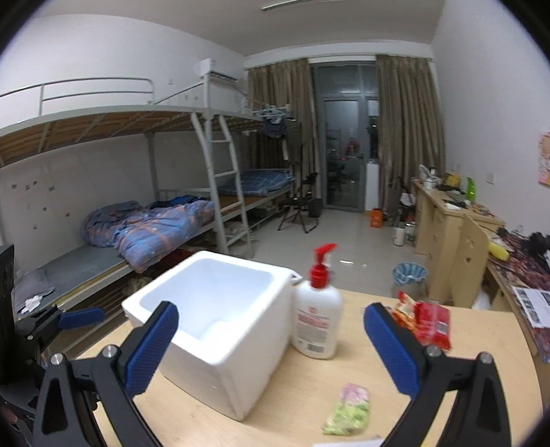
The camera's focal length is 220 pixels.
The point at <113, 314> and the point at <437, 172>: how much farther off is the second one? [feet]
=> approx. 4.7 feet
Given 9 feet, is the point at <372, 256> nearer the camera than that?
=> yes
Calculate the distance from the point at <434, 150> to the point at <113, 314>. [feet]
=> approx. 14.1 feet
